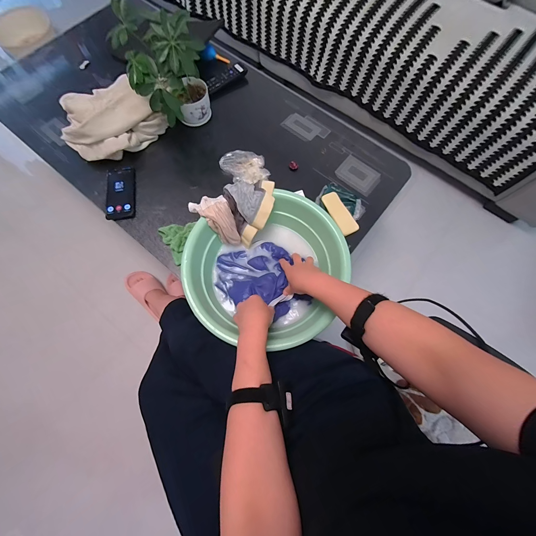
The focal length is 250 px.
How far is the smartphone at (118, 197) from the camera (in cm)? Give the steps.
Edges: (120, 168), (120, 220)
Physical size across the line of sight ≈ 14.5 cm
Size in the image = 220 - 168 = 52 px
Depth = focal length × physical size / size in the image = 250 × 14.5 / 52 = 69.7 cm
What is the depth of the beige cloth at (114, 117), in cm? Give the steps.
Edges: (68, 145), (161, 113)
Physical size across the line of sight ≈ 28.1 cm
Size in the image = √((161 - 68)² + (145 - 113)²) = 98 px
Depth = focal length × physical size / size in the image = 250 × 28.1 / 98 = 71.7 cm
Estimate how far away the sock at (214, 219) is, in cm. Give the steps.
Edges: (192, 202), (237, 245)
Physical size across the line of sight ≈ 14.6 cm
Size in the image = √((237 - 192)² + (245 - 202)²) = 62 px
Depth = focal length × physical size / size in the image = 250 × 14.6 / 62 = 58.9 cm
